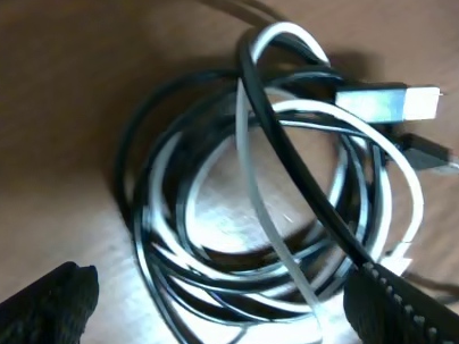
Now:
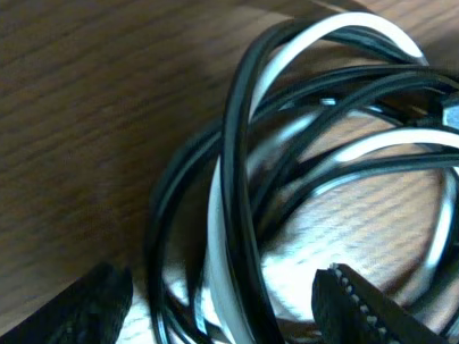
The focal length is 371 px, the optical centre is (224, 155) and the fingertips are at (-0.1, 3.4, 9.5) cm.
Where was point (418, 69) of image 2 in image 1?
[324, 70]
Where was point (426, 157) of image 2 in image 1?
[327, 124]
